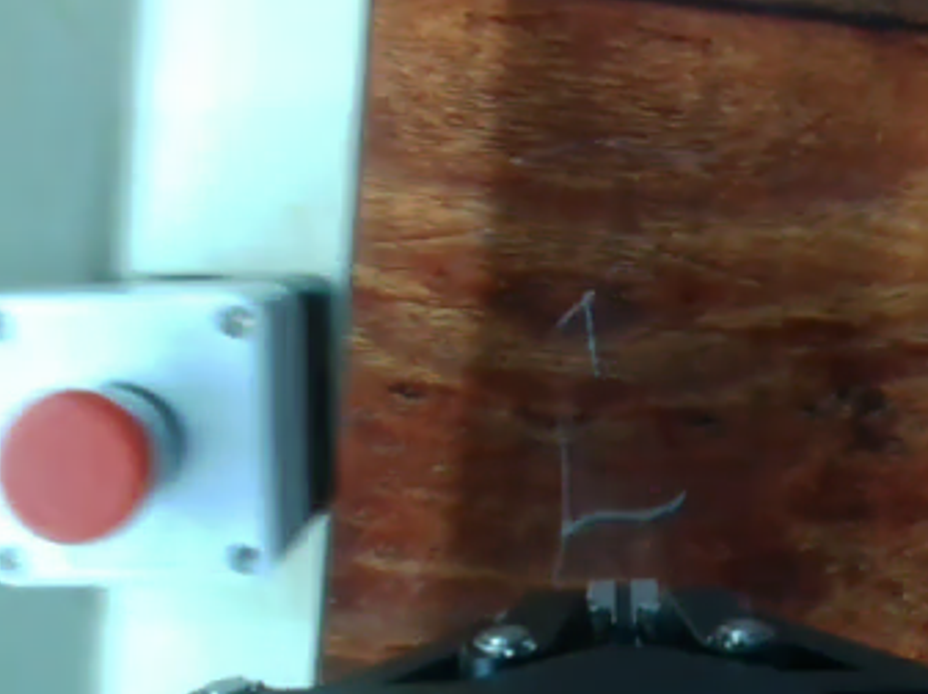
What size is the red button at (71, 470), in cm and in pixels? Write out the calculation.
True size ≈ 3.3 cm
Edge pixels: (22, 520), (129, 413)
Size in the image = √((129 - 22)² + (520 - 413)²) = 151 px
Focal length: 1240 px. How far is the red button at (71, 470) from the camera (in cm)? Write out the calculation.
Depth = focal length · true size / size in the image = 1240 · 3.3 / 151 = 27.1 cm
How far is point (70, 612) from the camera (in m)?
0.374
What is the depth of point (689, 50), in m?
0.618
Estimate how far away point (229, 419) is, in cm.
30.1
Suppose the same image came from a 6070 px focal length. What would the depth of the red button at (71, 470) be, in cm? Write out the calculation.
Depth = focal length · true size / size in the image = 6070 · 3.3 / 151 = 132.7 cm
